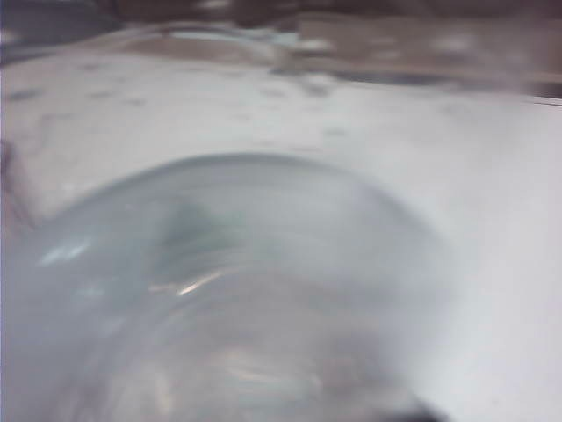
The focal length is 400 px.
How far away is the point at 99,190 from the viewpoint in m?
0.328

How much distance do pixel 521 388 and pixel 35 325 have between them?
0.237 metres

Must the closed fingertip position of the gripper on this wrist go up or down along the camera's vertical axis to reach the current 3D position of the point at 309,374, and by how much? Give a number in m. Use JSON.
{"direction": "down", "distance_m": 0.035}

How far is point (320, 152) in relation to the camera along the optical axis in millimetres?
350

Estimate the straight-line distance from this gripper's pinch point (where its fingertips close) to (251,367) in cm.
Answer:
9.3

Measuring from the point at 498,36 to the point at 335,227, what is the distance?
0.370 meters

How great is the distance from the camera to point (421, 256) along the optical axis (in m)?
0.233

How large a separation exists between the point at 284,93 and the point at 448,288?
0.337m

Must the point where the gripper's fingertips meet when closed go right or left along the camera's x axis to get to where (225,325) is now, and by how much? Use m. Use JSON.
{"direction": "left", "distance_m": 0.022}

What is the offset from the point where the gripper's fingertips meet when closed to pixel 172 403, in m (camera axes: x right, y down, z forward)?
(-0.040, 0.045, 0.076)

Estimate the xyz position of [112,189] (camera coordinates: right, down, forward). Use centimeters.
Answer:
(-14.1, -1.7, 32.7)

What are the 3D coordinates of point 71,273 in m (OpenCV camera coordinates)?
(-0.132, 0.039, 0.247)

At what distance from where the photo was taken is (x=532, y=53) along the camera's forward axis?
461 millimetres

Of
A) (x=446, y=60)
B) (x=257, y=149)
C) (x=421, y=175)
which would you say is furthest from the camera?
(x=446, y=60)

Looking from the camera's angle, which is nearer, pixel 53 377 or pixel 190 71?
pixel 53 377

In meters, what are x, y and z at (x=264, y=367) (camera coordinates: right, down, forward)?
(-0.010, 0.072, 0.182)

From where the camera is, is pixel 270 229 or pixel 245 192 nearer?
pixel 270 229

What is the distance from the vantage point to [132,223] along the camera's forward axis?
285 mm

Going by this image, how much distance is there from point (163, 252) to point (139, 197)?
0.260 feet

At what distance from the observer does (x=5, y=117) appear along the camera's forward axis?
0.500 m

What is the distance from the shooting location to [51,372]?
19.0 centimetres

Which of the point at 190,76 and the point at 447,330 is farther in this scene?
the point at 190,76

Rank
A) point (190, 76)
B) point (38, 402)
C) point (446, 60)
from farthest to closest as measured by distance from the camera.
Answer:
1. point (190, 76)
2. point (446, 60)
3. point (38, 402)

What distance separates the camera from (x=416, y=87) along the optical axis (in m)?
0.459

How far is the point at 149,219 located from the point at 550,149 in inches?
12.37

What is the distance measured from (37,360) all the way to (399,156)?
280 millimetres

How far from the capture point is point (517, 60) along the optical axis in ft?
1.544
